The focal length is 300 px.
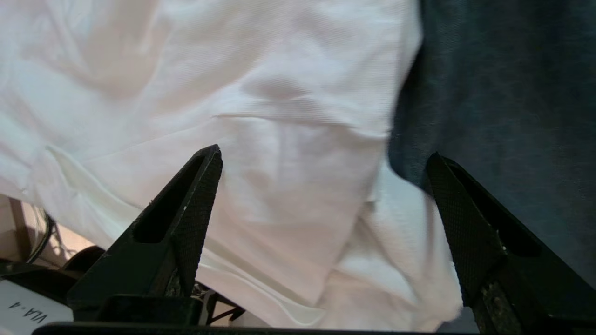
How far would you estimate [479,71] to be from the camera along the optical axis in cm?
11.2

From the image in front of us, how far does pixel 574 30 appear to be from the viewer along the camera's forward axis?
0.102 metres

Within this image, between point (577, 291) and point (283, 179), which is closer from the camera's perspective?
point (577, 291)

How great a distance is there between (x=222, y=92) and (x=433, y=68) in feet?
0.279

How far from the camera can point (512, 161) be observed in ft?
0.407

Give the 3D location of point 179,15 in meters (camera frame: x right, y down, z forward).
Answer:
(-0.051, -0.065, 0.125)

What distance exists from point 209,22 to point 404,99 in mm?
86

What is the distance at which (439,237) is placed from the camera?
0.392 ft

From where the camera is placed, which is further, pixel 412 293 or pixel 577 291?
pixel 412 293

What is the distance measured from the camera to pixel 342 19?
96 mm

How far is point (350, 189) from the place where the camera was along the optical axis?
0.109 meters

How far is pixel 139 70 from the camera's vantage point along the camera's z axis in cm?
15.5

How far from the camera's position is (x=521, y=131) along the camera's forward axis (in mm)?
118

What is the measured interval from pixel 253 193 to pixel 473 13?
4.16 inches

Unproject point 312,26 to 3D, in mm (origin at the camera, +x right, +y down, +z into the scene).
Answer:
(5, -48, 101)

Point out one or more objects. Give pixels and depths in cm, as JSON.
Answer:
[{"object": "white tag", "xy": [25, 314], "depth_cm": 35.4}]

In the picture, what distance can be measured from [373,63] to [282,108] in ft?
0.117
